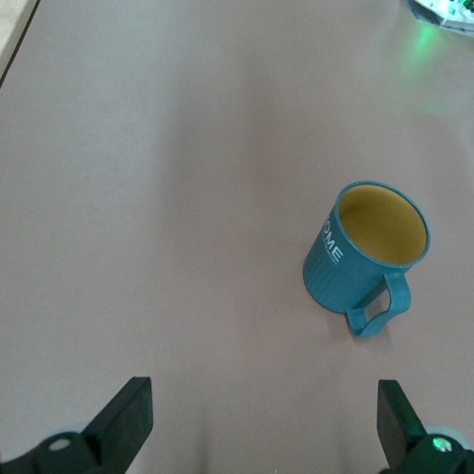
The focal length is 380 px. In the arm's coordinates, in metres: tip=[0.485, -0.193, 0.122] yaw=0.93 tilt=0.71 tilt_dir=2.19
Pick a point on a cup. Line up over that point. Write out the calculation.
Cup: pixel (373, 236)
Where the gripper would land: (231, 428)
Offset right in the picture ≈ 0.114 m
Offset up in the picture ≈ 0.155 m
Picture right, in the arm's axes = (cos(yaw), sin(yaw)) = (cos(0.93), sin(0.93)) = (0.598, 0.802)
Picture up, in the arm's axes = (-sin(yaw), cos(yaw)) = (-0.802, 0.598)
Move = offset right * picture right + offset up * picture up = 0.114 * (0.598, 0.802) + 0.155 * (-0.802, 0.598) = (-0.056, 0.184) m
Goal = tip + move = (0.485, -0.193) + (-0.056, 0.184) = (0.429, -0.009) m
Distance to move = sqrt((-0.056)^2 + 0.184^2) = 0.192 m
Lined up before the move (within 0.02 m)? 0.192 >= 0.02, so no
